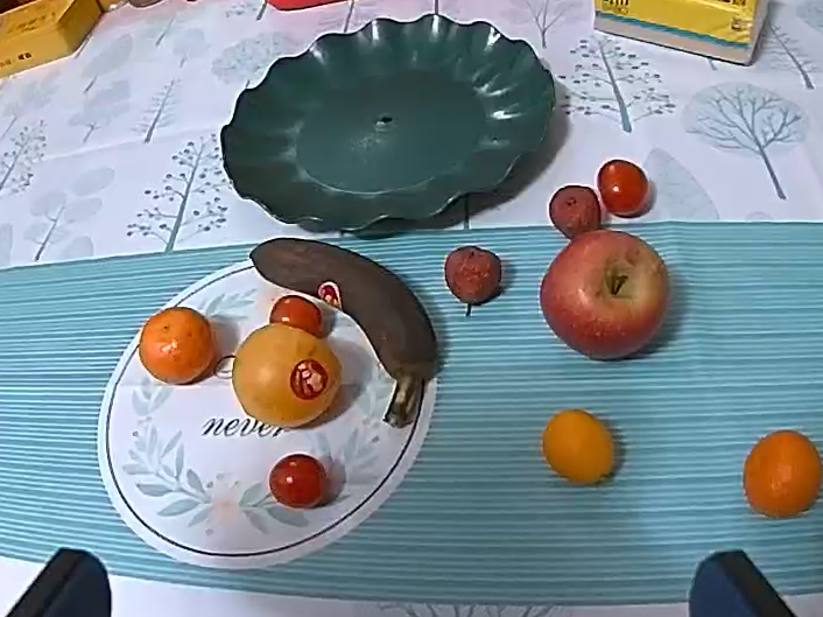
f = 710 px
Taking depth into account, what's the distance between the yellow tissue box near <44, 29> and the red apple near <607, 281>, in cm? 70.7 cm
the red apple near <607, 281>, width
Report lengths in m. 0.061 m
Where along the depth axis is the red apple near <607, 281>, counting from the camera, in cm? 32.9 cm
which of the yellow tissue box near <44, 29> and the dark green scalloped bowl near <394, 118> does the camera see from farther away the yellow tissue box
